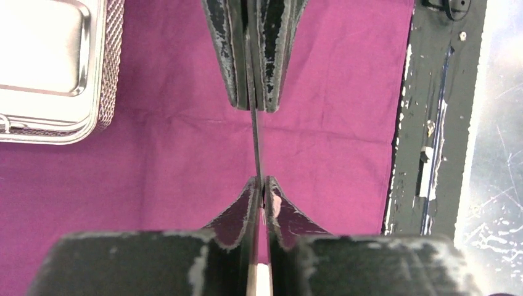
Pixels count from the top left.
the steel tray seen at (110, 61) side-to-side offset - Left by 13.9 cm
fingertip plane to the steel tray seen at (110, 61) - 13.5 cm
